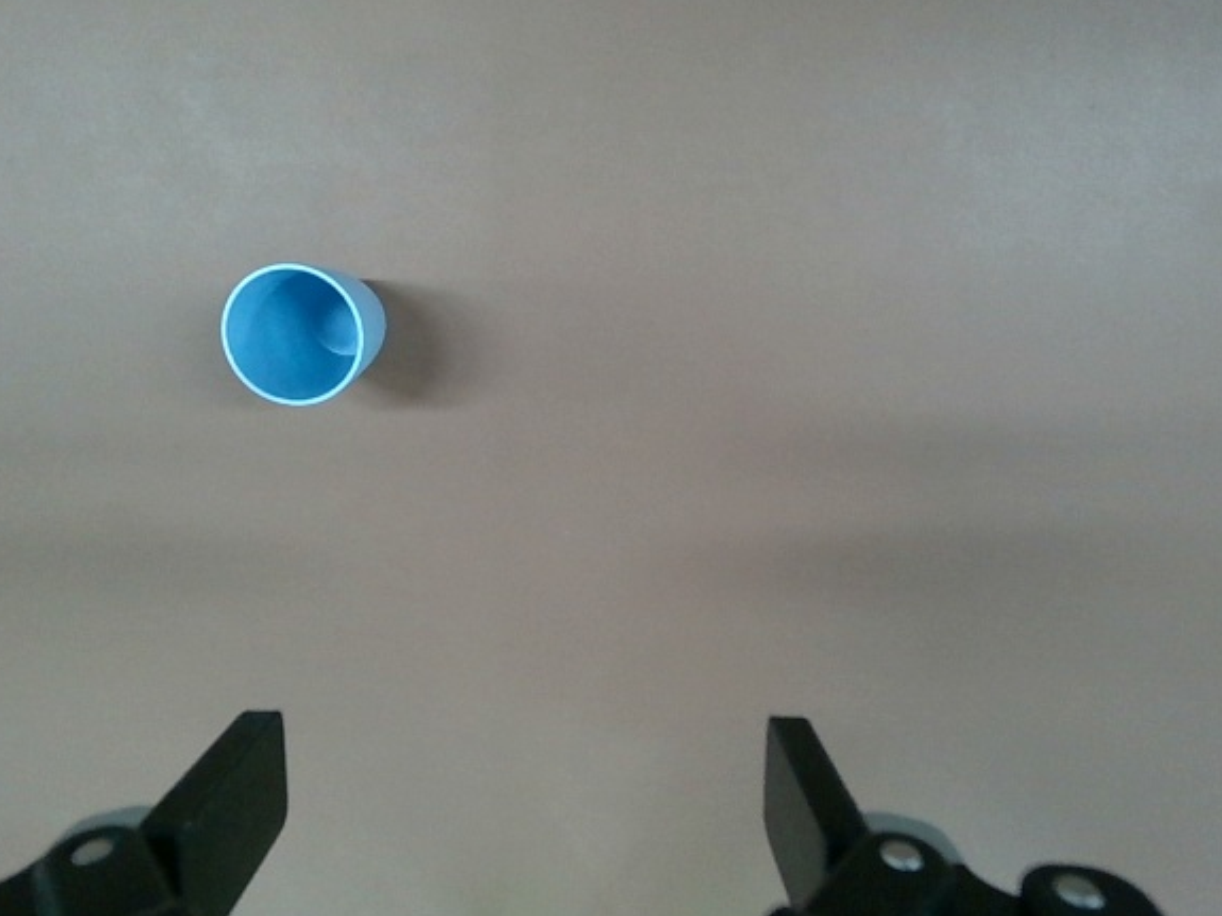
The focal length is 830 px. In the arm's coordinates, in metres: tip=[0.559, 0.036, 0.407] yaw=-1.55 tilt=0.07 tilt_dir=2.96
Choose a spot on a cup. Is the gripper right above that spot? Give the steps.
Cup: pixel (300, 326)
Spot straight below the gripper: (574, 411)
Error right in the image ≈ -0.176 m
Error up in the image ≈ 0.061 m
Image right, in the arm's axes = (cos(yaw), sin(yaw)) = (cos(-1.55), sin(-1.55)) = (0.021, -1.000)
Image up, in the arm's axes = (-sin(yaw), cos(yaw)) = (1.000, 0.021)
Move = error right · image right + error up · image up = -0.176 · (0.021, -1.000) + 0.061 · (1.000, 0.021) = (0.057, 0.177) m
New position = tip + move = (0.559, 0.036) + (0.057, 0.177) = (0.616, 0.213) m
Distance to move = √(0.057² + 0.177²) = 0.186 m
Lined up (within 0.02 m)? 0.186 ≥ 0.02, so no
